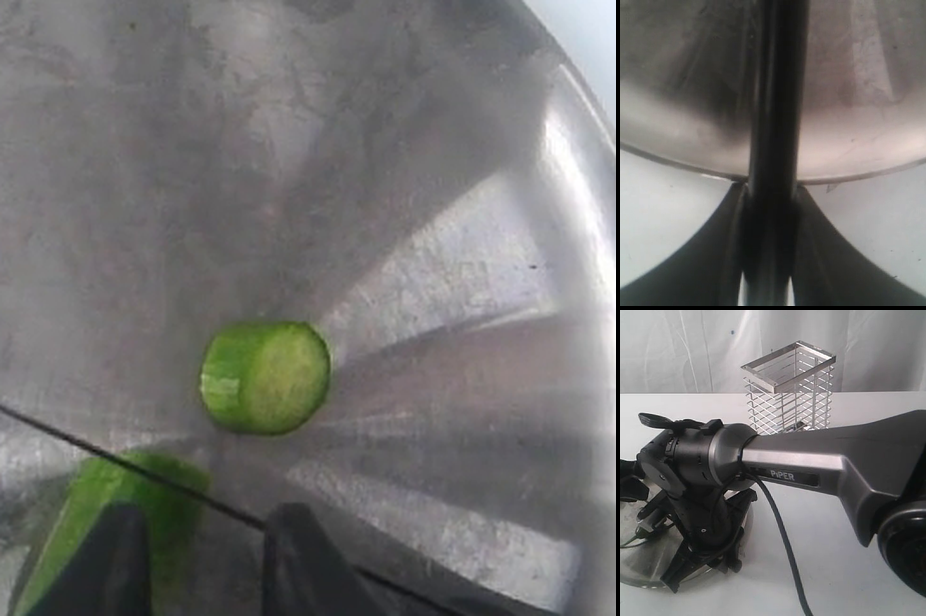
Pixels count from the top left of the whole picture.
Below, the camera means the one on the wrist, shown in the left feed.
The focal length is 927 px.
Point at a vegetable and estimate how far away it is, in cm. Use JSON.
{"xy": [265, 377], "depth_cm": 17.7}
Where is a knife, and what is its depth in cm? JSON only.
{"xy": [68, 437], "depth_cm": 17.1}
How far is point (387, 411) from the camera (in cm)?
20.5
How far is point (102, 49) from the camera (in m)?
0.183
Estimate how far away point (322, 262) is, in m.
0.200
